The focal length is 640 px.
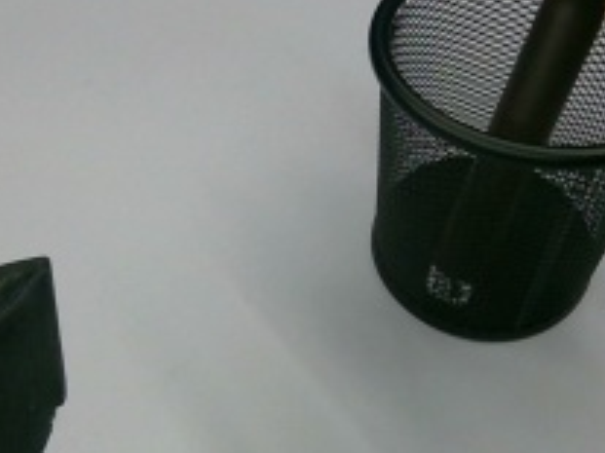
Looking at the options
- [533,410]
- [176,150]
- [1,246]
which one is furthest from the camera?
[176,150]

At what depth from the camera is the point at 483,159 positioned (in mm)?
153

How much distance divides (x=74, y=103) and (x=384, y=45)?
0.630ft

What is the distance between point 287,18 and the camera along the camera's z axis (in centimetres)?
33.9

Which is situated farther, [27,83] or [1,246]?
[27,83]

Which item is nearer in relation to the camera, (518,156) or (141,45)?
(518,156)

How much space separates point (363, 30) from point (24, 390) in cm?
28.8

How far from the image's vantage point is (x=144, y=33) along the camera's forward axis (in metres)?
0.338

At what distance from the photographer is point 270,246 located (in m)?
0.252

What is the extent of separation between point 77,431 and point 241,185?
11.6 centimetres

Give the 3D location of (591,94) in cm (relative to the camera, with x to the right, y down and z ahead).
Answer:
(9.4, -4.3, 20.6)

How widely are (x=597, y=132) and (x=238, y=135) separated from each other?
15.1 cm

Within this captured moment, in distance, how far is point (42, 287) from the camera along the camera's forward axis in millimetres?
80

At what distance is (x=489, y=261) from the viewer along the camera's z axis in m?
0.189

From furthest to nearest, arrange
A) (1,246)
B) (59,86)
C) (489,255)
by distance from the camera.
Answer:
1. (59,86)
2. (1,246)
3. (489,255)

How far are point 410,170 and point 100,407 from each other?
132 mm

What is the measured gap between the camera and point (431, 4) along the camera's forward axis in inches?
7.65

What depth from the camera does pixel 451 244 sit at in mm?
188

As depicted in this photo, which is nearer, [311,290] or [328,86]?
[311,290]

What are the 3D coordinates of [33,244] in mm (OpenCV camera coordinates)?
(-109, 7, 261)

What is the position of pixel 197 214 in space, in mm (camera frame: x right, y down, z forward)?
(-43, -5, 264)

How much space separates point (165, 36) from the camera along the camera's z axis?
1.103 ft

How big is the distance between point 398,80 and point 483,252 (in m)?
0.058
